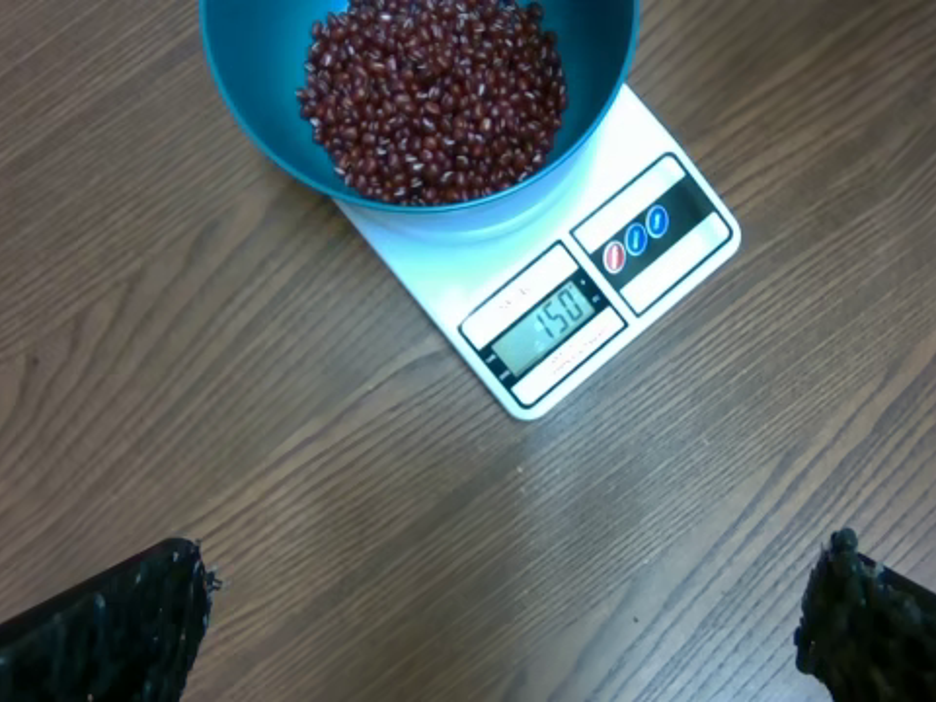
The gripper's remaining advance to be level with the blue bowl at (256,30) is 22.2 cm.
The gripper's remaining advance to be level with the white scale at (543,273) is 22.8 cm.
The gripper's remaining advance to be level with the display is 22.2 cm.
Measured sideways from the fingers, the position of the blue bowl is 10.8 cm to the left.
The side-to-side move that centers the gripper on the display is 2.2 cm to the right.
In the gripper's frame, the blue bowl sits relative to its pointing line, up or down, at 7.8 cm up.
